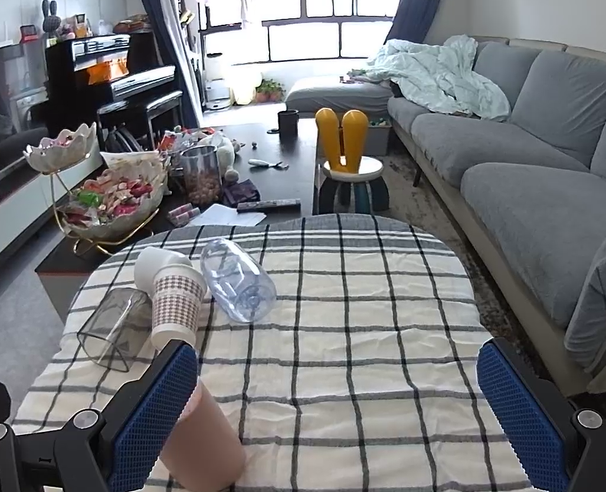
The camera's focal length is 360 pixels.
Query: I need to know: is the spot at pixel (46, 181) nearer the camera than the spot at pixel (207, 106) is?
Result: Yes.
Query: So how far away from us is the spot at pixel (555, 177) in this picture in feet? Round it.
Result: That's 3 feet.
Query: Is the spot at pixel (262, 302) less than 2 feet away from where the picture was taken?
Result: Yes.
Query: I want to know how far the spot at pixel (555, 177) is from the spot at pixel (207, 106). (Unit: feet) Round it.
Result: I'd say 14 feet.
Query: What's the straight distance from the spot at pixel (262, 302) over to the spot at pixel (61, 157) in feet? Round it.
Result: About 2 feet.
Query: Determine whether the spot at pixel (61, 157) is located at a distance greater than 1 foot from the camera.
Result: Yes.
